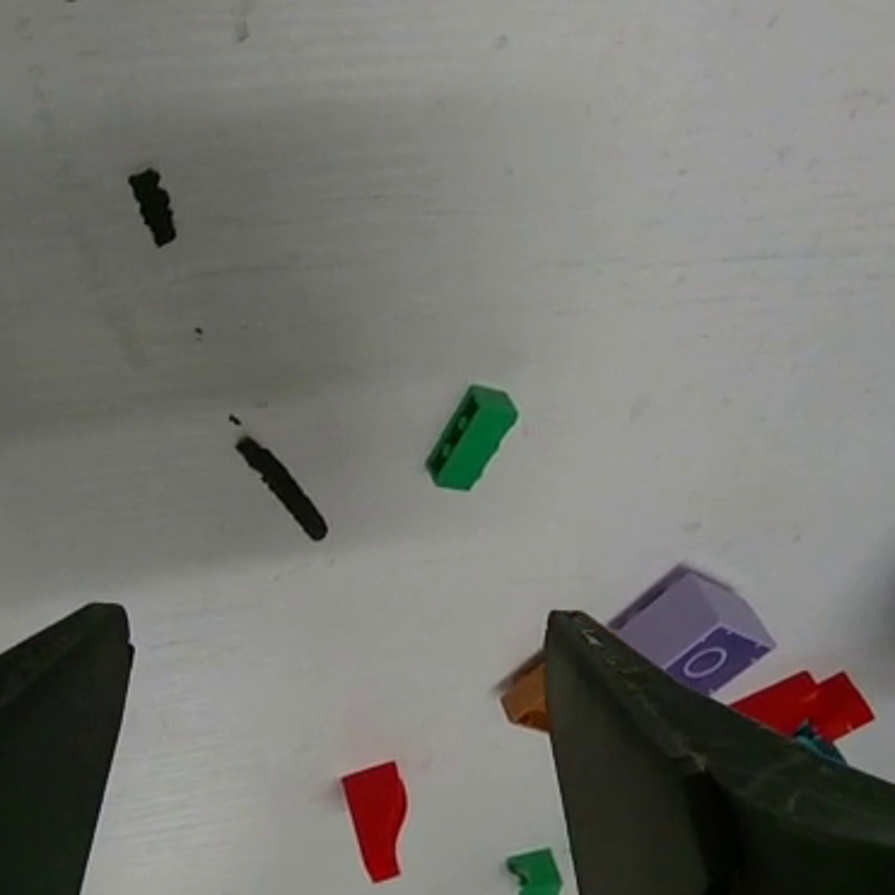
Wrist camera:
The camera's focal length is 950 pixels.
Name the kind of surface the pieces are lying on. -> A pale, scuffed flat surface
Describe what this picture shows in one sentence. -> A gripper's two dark fingers reach over a pale, scuffed surface with black marks and scattered green, red, purple and orange-brown toy pieces.
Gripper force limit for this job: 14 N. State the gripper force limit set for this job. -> 14 N
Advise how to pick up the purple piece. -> Grip it gently by opposite sides.
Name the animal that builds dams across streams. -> The beaver
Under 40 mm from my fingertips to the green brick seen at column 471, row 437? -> no
